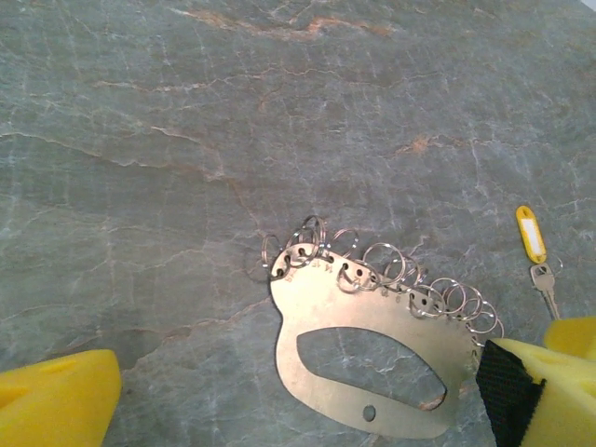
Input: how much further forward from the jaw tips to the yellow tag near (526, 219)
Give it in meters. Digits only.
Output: 0.206
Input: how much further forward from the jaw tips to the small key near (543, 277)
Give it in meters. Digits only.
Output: 0.177
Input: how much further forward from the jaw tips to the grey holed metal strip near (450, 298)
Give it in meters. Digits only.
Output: 0.128
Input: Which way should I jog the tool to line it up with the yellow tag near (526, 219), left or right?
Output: right
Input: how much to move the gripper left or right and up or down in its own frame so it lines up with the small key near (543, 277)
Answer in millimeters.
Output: 196 right and 92 down
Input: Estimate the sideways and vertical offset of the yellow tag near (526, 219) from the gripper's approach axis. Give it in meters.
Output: 0.188 right and 0.055 down
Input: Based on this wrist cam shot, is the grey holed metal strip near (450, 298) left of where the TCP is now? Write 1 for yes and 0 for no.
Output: 0
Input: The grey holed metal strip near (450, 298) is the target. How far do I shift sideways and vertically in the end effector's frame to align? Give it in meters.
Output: 0.101 right and 0.077 down
